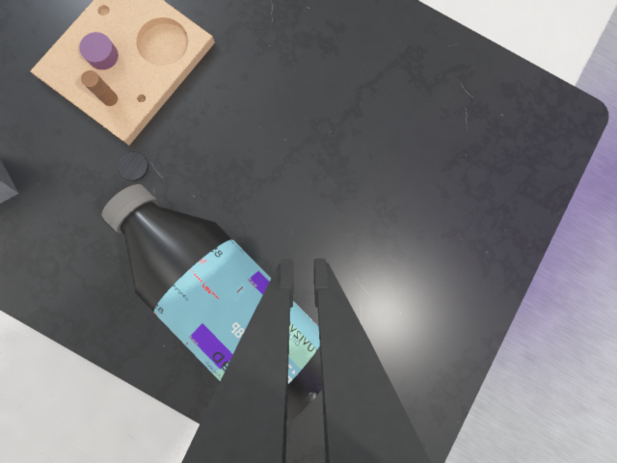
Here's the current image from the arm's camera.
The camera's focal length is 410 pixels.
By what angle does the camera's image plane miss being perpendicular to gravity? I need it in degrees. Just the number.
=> 7
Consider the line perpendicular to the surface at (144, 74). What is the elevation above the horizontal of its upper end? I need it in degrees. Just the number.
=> 90
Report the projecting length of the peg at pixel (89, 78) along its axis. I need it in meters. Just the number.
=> 0.029
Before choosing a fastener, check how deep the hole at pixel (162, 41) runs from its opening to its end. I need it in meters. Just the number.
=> 0.007
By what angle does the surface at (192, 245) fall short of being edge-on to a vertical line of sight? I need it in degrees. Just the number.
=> 62
